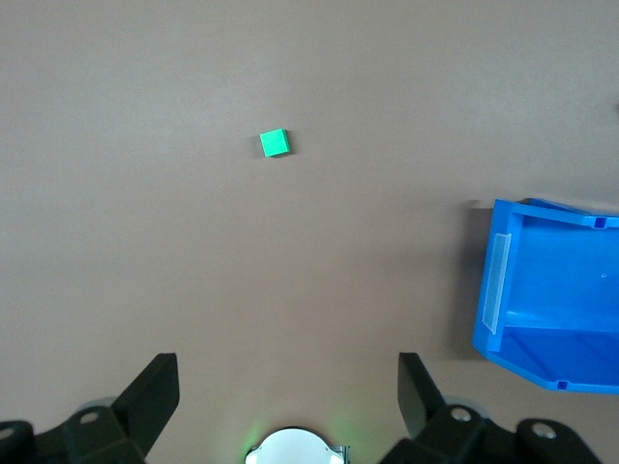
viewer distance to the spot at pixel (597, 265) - 59.9 cm
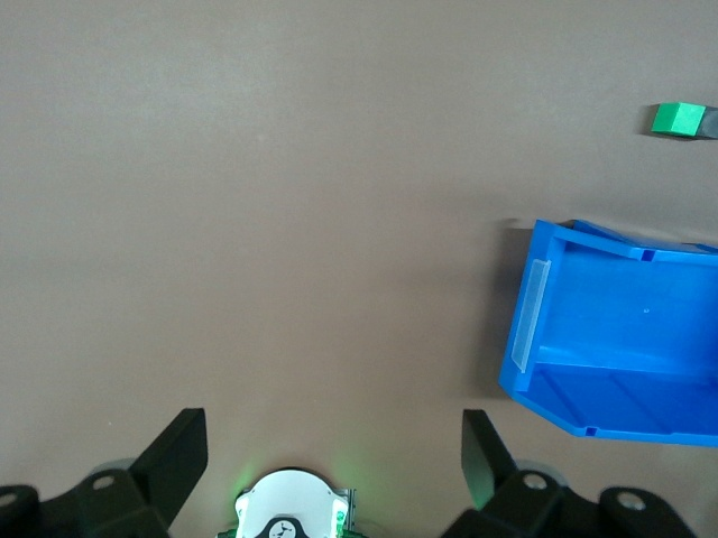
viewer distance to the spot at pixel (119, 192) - 57.0 cm
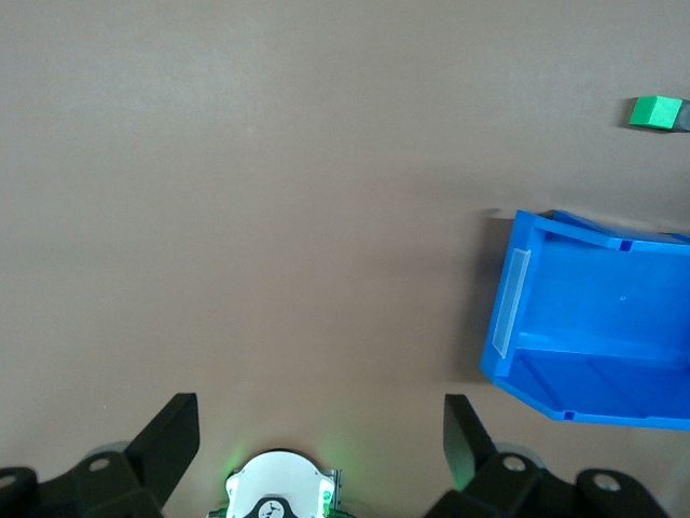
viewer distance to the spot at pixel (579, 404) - 54.1 cm
